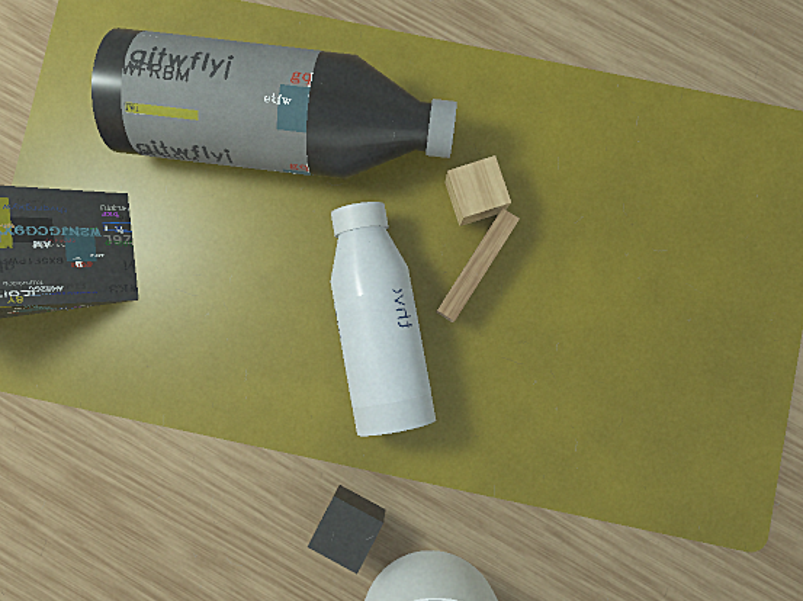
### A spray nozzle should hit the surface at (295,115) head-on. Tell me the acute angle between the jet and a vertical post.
around 21°

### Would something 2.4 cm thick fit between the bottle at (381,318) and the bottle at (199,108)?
no

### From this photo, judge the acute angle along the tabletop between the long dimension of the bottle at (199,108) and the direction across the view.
around 7°

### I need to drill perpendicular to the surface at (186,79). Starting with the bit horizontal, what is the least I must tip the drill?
around 89°

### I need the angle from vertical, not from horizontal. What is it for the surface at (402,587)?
around 1°

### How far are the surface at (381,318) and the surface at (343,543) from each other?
around 12.0 cm

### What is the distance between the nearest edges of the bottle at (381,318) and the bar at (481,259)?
around 1.2 cm

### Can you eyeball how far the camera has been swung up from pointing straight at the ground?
around 4°

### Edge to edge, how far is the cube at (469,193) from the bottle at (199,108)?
around 0.6 cm

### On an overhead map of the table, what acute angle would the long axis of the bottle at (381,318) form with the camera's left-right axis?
around 80°

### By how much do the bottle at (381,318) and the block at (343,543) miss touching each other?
around 3.3 cm

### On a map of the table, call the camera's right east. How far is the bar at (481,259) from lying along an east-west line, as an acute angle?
around 57°

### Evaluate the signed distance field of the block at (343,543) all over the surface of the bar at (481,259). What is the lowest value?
around 11.2 cm

